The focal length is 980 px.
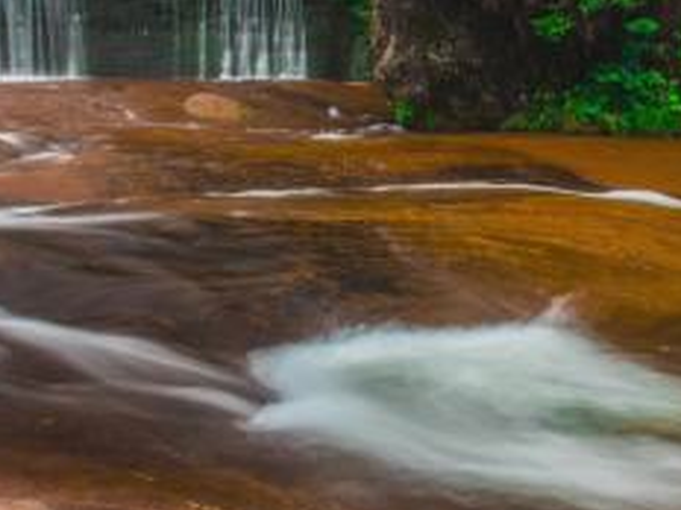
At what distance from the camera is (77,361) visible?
3.80 metres

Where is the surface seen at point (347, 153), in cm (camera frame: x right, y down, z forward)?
(9, -90, 866)

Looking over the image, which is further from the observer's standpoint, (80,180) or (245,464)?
(80,180)

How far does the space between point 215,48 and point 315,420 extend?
48.5 ft

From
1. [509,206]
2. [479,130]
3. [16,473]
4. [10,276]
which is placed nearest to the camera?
[16,473]

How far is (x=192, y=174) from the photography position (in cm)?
765

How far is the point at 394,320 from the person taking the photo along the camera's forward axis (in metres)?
4.33

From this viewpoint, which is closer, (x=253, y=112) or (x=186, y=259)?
(x=186, y=259)

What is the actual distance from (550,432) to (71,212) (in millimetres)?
3776

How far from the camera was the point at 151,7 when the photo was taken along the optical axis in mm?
17229

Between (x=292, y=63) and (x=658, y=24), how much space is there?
320 inches

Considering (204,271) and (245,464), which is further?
(204,271)

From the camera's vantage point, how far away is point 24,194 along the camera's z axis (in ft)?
22.0

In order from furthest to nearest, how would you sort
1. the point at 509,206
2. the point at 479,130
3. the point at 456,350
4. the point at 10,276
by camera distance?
the point at 479,130, the point at 509,206, the point at 10,276, the point at 456,350

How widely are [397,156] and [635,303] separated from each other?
4547 millimetres

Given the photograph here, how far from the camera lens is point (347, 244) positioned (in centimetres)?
532

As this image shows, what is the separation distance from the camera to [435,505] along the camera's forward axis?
2.66m

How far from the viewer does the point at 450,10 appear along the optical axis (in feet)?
37.5

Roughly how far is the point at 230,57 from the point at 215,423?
48.5 ft

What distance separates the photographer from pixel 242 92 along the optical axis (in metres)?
13.1

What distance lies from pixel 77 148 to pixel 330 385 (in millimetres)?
5892

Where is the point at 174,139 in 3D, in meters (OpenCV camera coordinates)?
(-1.50, -1.10, 9.44)

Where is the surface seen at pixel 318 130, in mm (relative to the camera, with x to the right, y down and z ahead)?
(-225, -1483, 11635)
